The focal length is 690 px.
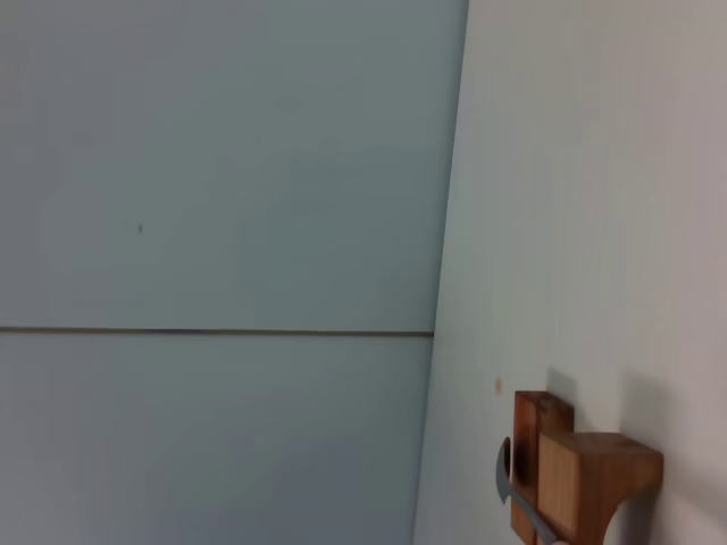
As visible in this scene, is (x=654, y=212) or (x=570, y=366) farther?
(x=570, y=366)

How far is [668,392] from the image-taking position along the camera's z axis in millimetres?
219

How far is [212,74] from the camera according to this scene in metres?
0.480

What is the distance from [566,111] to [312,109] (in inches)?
9.15

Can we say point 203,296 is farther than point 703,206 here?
Yes

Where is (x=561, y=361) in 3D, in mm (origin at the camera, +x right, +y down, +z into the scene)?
(82, 38, 299)

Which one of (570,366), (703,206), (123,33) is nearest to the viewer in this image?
(703,206)

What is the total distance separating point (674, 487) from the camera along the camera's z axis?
0.701ft

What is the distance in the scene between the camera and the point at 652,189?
233 mm

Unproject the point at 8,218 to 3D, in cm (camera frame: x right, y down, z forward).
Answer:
(-25.1, -3.8, 48.0)

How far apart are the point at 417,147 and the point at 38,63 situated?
26.5cm

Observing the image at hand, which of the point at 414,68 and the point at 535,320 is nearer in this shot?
the point at 535,320

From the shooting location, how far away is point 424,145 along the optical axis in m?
0.511

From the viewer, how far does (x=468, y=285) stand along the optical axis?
44.4cm

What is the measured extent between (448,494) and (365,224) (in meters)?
0.202

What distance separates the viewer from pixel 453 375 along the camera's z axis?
1.552 ft

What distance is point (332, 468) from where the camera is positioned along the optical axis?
1.803 ft

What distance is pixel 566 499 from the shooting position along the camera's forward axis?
219mm

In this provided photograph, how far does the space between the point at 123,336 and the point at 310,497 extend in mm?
194

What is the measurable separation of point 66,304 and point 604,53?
0.400 m

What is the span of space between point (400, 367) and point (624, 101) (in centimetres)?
32.9

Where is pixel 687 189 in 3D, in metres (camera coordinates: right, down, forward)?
(0.097, -0.026, 0.213)

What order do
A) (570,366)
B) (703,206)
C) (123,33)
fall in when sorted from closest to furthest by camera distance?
(703,206), (570,366), (123,33)
